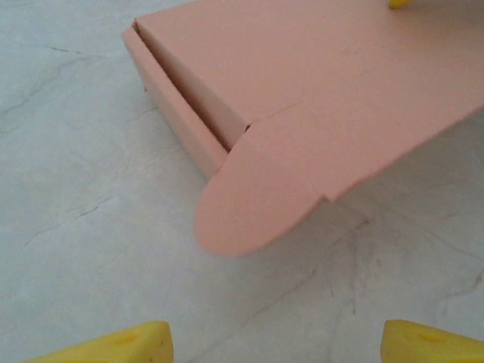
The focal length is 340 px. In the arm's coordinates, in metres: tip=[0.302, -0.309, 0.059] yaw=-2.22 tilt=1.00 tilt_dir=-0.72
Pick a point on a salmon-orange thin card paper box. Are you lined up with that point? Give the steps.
Salmon-orange thin card paper box: pixel (292, 99)
Spot straight below the gripper: (265, 360)
Offset right in the image ~ 0.004 m
Offset up in the image ~ 0.069 m
Image right, in the arm's axes = (cos(yaw), sin(yaw)) = (cos(-2.22), sin(-2.22)) = (-0.605, -0.797)
Image up, in the arm's axes = (-sin(yaw), cos(yaw)) = (0.797, -0.605)
Move = offset right * image right + offset up * image up = 0.004 * (-0.605, -0.797) + 0.069 * (0.797, -0.605) = (0.053, -0.045) m
New position = tip + move = (0.302, -0.309) + (0.053, -0.045) = (0.355, -0.354) m
Length of the move = sqrt(0.053**2 + (-0.045)**2) = 0.070 m
Lined up (within 0.02 m)? 0.070 >= 0.02, so no
